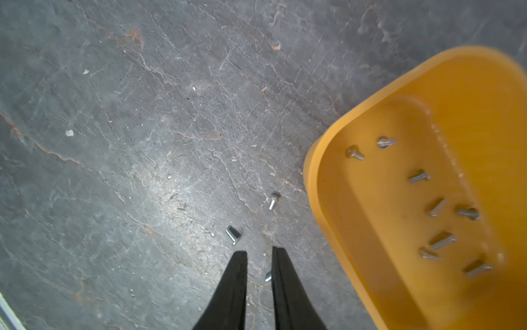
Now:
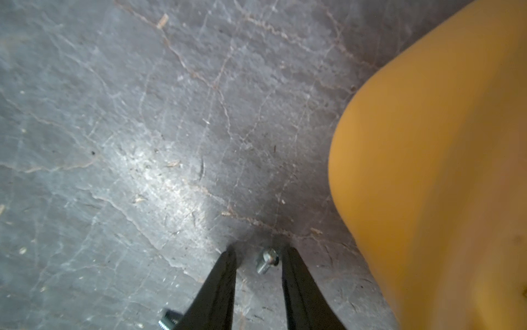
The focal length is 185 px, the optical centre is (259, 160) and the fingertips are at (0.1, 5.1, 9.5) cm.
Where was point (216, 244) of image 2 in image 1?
[265, 190]
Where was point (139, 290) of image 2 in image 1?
[218, 211]
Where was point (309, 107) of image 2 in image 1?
[318, 131]
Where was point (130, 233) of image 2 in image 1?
[224, 177]
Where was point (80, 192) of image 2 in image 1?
[208, 151]
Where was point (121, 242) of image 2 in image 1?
[218, 180]
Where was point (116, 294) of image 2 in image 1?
[206, 211]
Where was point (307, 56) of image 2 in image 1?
[319, 110]
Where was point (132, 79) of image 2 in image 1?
[246, 107]
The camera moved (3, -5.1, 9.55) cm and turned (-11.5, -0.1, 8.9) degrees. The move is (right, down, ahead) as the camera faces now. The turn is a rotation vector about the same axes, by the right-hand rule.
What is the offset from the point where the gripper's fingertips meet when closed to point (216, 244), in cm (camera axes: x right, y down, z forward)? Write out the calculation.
Same point in image 1: (265, 190)
Lens distortion: small
Corrected for the turn = (265, 190) rotated by (11.5, 0.1, -8.9) degrees = (267, 151)
Shift in y = 151 - 244 = -93 px
Pixels from centre = 151 - 160 = -9 px
Depth = (focal length * move down - pixels from centre * move ahead) / shift = (185 * (-5.1) - (-9) * 9.55) / (-93) = (-943.5 - (-85.95)) / (-93) = -857.55 / (-93) = 9.2 cm
Right of the camera ~ -2.2 cm
Down from the camera ~ 3.9 cm
Offset = (right, down, depth) - fingertips = (-2.2, 3.9, 9.2) - (0.1, 5.1, 9.5) = (-2.3, -1.2, -0.3) cm
Is that point where the fingertips would close? maybe
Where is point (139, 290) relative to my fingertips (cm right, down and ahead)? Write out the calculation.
Same point in image 1: (218, 211)
Lens distortion: small
Corrected for the turn = (218, 211) rotated by (11.5, 0.1, -8.9) degrees = (225, 178)
Shift in y = 178 - 290 = -112 px
Pixels from centre = 178 - 160 = 18 px
Depth = (focal length * move down - pixels from centre * move ahead) / shift = (185 * (-5.1) - 18 * 9.55) / (-112) = (-943.5 - 171.9) / (-112) = -1115.4 / (-112) = 10.0 cm
Right of the camera ~ -6.6 cm
Down from the camera ~ 6.6 cm
Offset = (right, down, depth) - fingertips = (-6.6, 6.6, 10.0) - (0.1, 5.1, 9.5) = (-6.7, 1.5, 0.5) cm
Is that point where the fingertips would close? no
